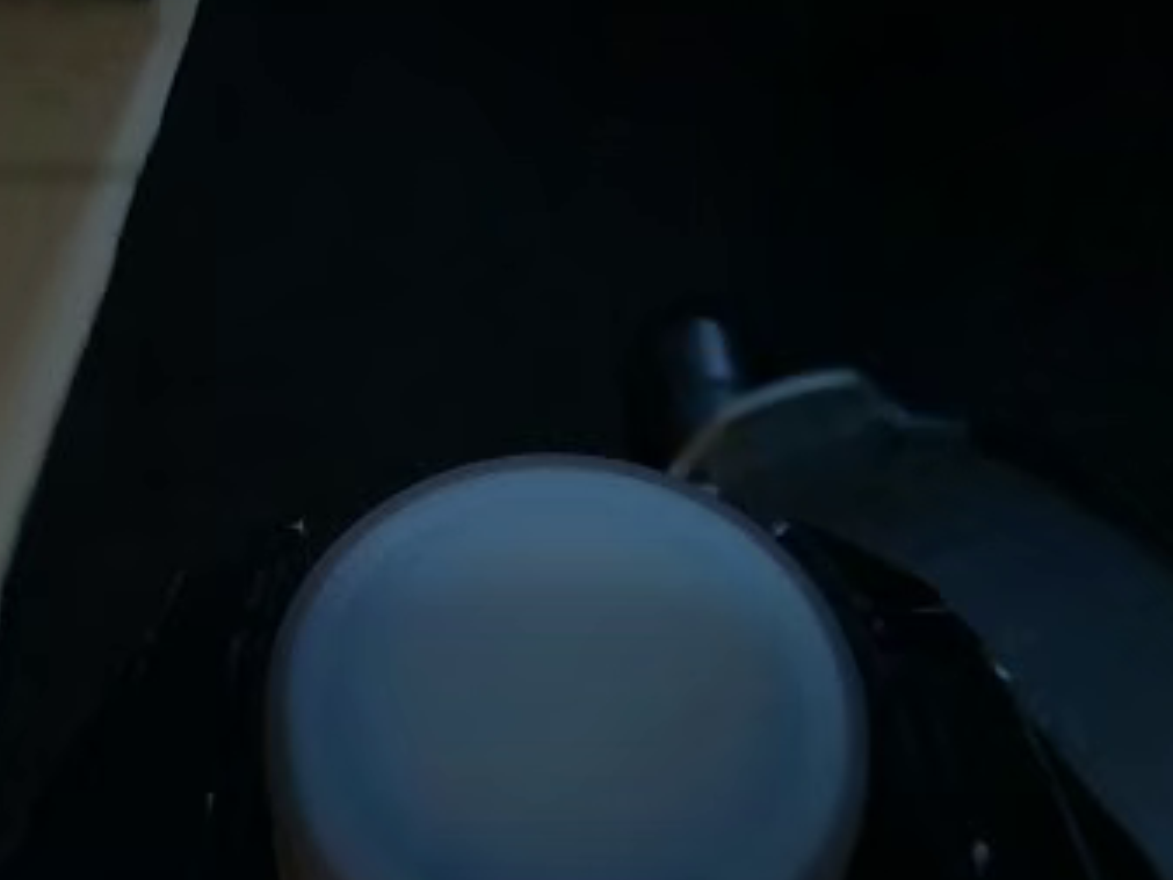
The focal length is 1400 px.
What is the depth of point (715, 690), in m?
0.079
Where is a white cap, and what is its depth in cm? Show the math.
Pixel: (572, 770)
Opposite edges: (276, 784), (861, 784)
Size in the image = 861 - 276 = 585 px
Actual size ≈ 3.2 cm
Distance = focal length × actual size / size in the image = 1400 × 3.2 / 585 = 7.7 cm
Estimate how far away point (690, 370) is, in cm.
59.4
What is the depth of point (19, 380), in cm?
65.6
